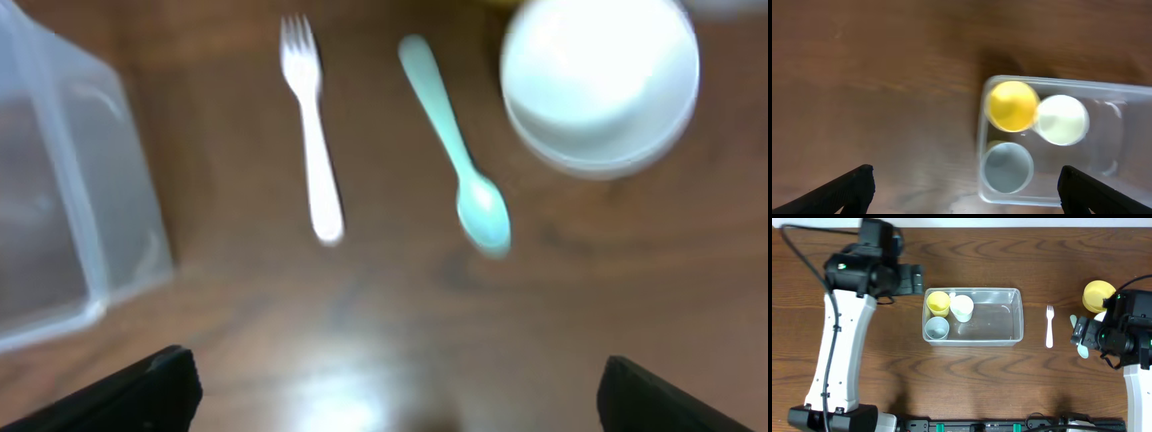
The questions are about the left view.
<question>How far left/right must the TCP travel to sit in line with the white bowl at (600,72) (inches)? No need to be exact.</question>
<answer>Just about 6 inches to the right.</answer>
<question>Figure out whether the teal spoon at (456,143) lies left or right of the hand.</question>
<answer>Right.</answer>
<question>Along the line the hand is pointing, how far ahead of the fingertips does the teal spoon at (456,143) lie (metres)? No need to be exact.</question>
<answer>About 0.23 metres, forward only.</answer>
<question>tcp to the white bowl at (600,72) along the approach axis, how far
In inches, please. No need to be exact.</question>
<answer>About 10 inches, forward only.</answer>
